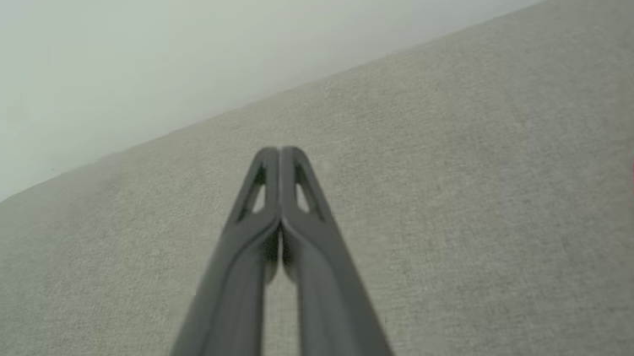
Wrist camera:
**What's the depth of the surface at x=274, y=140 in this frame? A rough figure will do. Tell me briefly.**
Roughly 41 centimeters from the viewpoint.

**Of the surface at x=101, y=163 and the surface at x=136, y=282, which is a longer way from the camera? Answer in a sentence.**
That would be the surface at x=101, y=163.

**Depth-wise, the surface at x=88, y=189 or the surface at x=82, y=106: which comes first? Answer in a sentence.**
The surface at x=88, y=189 is closest.

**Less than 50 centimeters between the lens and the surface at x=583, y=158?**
yes

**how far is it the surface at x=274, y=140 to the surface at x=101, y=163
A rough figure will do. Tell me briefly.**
About 33 centimeters.

